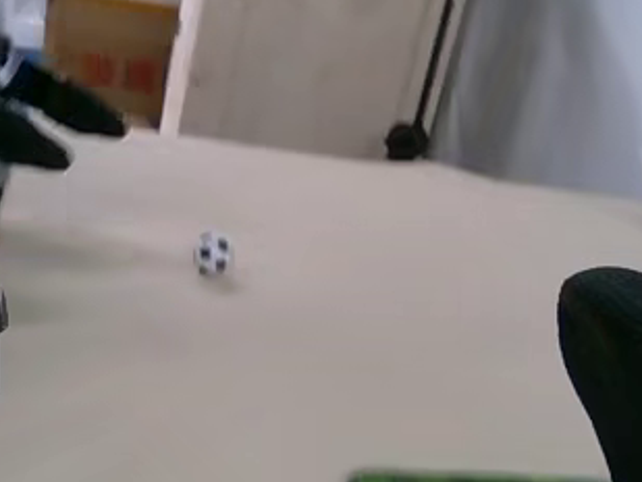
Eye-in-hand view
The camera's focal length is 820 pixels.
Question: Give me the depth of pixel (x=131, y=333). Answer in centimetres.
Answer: 37.3 cm

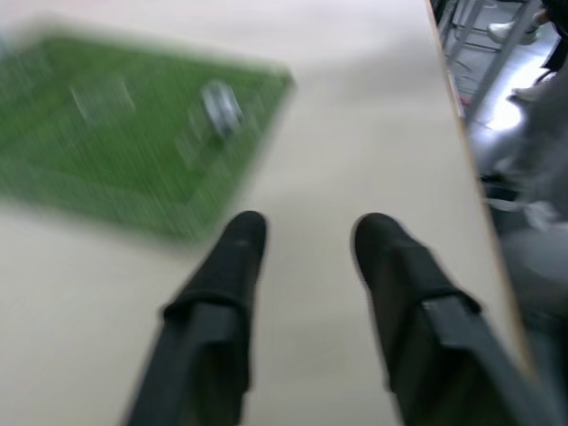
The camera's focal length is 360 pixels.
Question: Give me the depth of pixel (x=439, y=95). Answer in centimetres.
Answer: 27.3 cm

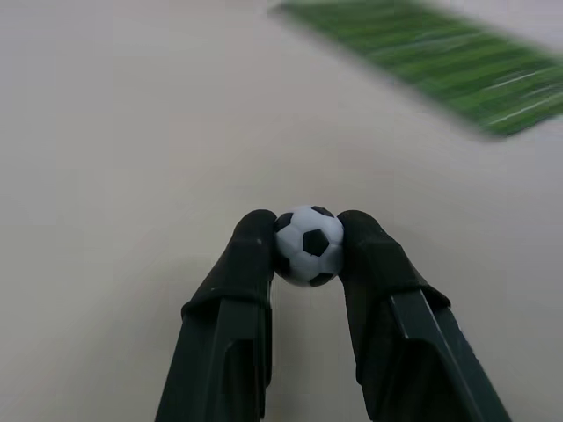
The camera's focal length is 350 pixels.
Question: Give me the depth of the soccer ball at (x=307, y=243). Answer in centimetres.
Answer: 8.4 cm

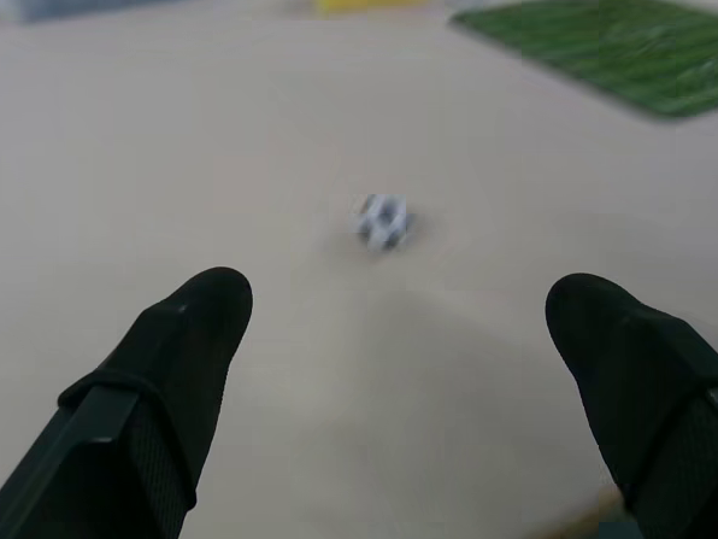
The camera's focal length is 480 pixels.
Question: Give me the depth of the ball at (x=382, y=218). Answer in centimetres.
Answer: 20.0 cm

